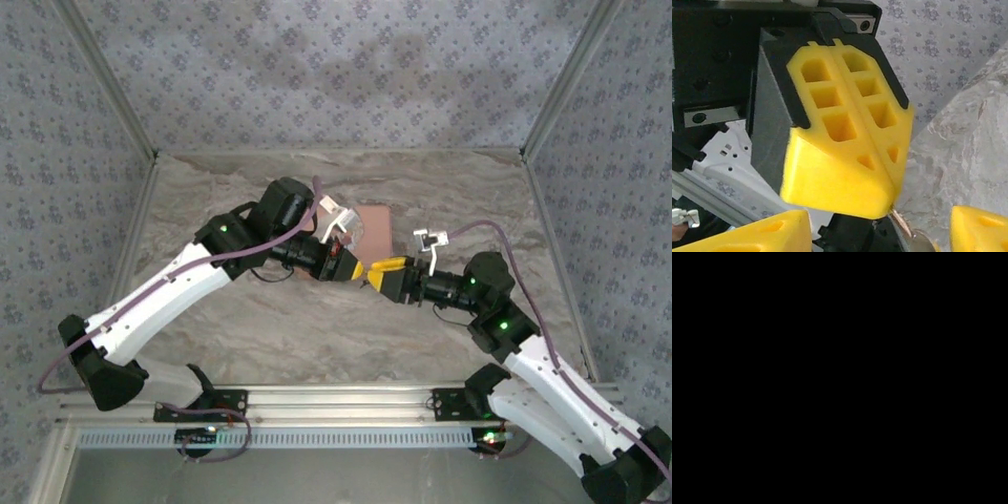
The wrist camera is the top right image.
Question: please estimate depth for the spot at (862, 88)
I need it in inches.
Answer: 5.0 in

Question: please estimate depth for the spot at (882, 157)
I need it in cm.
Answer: 11.0 cm

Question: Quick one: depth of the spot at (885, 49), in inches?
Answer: 29.7 in

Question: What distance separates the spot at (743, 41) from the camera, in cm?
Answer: 13.2 cm

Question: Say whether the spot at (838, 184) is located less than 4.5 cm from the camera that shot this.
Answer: No

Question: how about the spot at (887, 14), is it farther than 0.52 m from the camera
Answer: Yes

